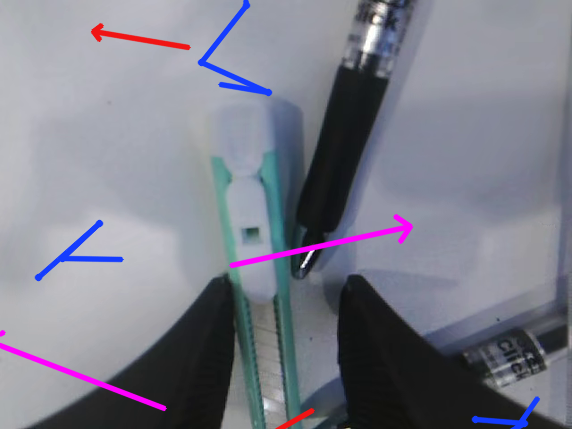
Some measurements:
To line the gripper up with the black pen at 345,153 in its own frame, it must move 4.0 centimetres up.
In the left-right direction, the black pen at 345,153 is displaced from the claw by 1.5 centimetres to the right.
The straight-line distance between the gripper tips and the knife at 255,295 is 1.3 centimetres.
